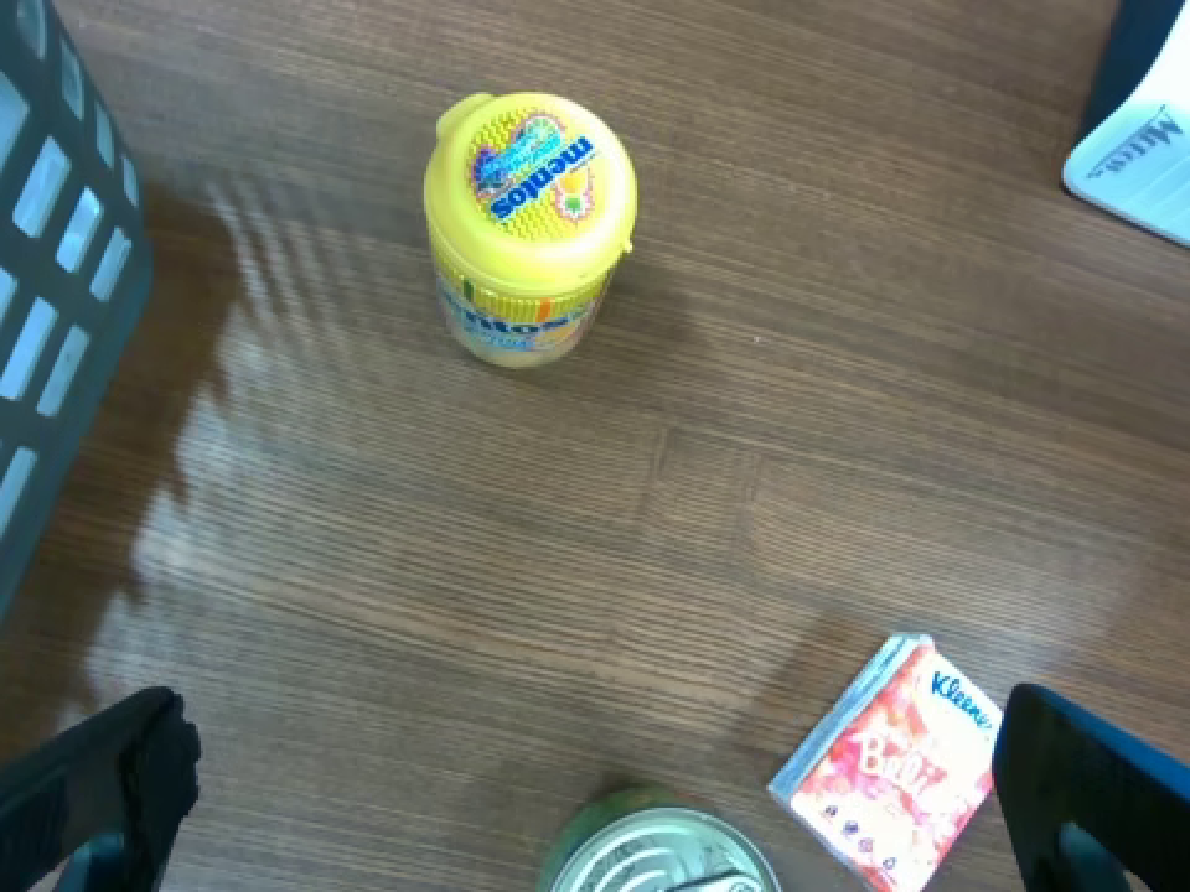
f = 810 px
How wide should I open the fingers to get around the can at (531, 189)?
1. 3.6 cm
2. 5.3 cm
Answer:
2
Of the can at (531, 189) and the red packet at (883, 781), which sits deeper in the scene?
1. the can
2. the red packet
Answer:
2
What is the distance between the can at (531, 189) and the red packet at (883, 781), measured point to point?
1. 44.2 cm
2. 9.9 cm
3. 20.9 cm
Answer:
3
